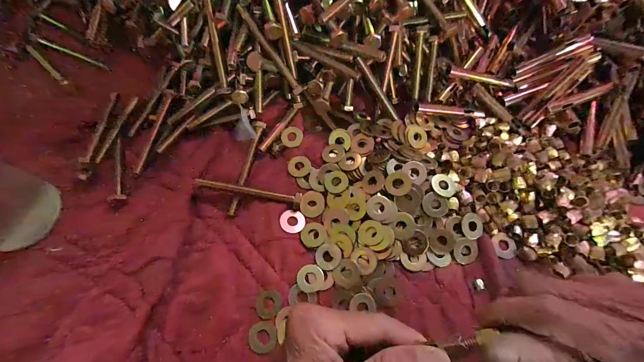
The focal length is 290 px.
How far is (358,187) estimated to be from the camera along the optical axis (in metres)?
0.295

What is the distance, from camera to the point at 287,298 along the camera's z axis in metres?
0.260

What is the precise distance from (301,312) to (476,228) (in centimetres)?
19.6

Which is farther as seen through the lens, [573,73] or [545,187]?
[573,73]

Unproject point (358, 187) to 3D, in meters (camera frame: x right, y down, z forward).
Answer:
(0.038, 0.006, 0.295)

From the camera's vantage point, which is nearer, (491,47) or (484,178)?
(484,178)

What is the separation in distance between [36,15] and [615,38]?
0.709m

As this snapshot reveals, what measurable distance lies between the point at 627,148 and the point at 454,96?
0.180 metres

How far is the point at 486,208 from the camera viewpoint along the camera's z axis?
28.8 cm

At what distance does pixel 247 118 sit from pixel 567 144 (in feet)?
1.142

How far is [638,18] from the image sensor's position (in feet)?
0.998

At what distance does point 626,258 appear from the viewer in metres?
0.259

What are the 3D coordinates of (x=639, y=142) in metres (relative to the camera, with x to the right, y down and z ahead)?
(0.331, -0.040, 0.302)

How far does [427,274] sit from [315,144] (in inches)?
6.86

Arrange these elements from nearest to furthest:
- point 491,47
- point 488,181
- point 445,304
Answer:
point 445,304
point 488,181
point 491,47

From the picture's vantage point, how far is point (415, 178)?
0.931ft

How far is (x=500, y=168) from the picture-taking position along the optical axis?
0.941 ft

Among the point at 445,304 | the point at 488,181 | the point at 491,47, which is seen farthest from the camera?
the point at 491,47

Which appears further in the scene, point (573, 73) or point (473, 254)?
point (573, 73)

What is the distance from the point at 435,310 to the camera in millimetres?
261

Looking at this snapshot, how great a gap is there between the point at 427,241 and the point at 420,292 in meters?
0.046

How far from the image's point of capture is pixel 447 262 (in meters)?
0.275

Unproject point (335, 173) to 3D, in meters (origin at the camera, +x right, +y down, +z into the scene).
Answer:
(0.014, -0.008, 0.303)
